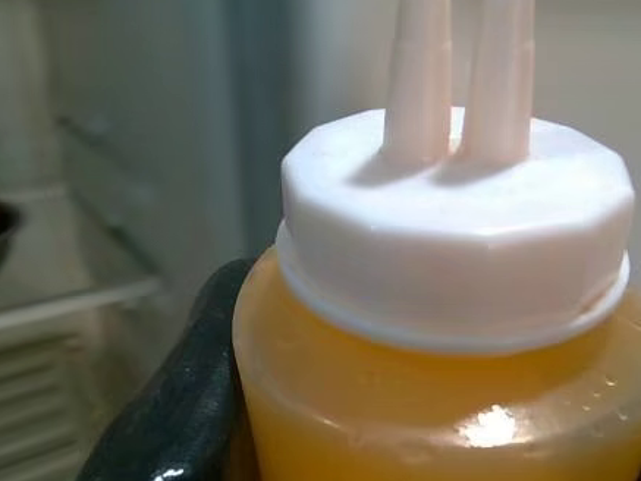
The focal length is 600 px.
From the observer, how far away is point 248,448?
0.064 m

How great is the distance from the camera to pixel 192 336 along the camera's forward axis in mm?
70

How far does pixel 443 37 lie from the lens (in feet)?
0.201

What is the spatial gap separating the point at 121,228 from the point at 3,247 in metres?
0.072

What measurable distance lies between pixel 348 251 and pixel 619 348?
3.0 cm

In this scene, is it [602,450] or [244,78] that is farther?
[244,78]

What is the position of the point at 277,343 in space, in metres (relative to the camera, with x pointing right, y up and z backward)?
(-0.004, -0.011, -0.061)

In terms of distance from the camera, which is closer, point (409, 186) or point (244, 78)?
point (409, 186)

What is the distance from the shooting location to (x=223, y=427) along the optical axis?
0.059 meters

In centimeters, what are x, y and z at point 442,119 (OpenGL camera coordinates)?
(1.3, 1.3, -6.3)

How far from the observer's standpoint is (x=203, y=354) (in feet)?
0.217

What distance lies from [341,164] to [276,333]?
19 mm

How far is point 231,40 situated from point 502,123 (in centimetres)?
16.2

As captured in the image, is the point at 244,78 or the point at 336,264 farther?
the point at 244,78

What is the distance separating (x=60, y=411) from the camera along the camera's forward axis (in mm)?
476

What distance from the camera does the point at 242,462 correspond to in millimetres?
63

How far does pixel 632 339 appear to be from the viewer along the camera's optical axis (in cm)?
6.0

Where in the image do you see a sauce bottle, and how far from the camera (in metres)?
(448, 405), 0.053 metres
